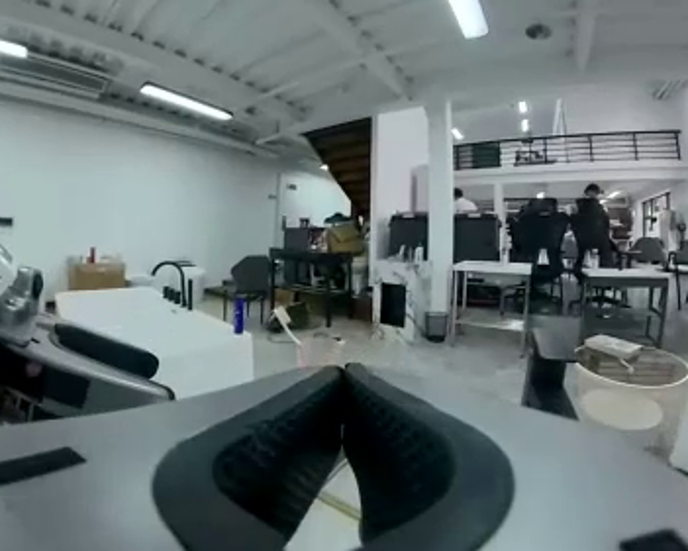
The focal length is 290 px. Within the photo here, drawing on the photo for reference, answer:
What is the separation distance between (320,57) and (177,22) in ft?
5.082

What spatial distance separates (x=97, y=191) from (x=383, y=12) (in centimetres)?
441.3

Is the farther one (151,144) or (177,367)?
(151,144)

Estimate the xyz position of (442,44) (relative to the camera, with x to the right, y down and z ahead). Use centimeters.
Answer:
(101.5, -228.7, 233.7)

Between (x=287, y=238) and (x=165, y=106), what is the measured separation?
9.550 ft

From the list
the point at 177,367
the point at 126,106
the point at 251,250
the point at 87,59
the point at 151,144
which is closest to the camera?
the point at 177,367

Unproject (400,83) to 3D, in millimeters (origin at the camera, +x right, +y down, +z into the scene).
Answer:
(689, -2246, 3002)

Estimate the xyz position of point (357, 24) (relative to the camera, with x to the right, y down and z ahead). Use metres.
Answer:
(0.133, -2.289, 2.127)

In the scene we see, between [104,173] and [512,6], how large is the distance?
539.8cm

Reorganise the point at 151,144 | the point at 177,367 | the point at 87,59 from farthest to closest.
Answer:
the point at 151,144 → the point at 87,59 → the point at 177,367

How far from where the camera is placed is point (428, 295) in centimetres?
332.7

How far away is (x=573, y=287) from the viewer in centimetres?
319.4

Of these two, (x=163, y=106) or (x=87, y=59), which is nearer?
(x=87, y=59)

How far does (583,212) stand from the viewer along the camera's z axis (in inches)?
98.14

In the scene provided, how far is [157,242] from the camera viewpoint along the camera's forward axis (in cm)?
435.8

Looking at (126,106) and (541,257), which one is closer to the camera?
(541,257)

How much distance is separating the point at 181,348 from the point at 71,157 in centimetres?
402.6

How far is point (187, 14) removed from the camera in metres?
1.859

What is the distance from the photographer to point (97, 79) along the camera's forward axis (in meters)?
2.462

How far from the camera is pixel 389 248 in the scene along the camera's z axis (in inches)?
160.01

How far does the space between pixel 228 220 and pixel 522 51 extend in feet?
17.204

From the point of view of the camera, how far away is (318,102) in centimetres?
384.5

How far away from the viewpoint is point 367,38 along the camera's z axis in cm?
231.7
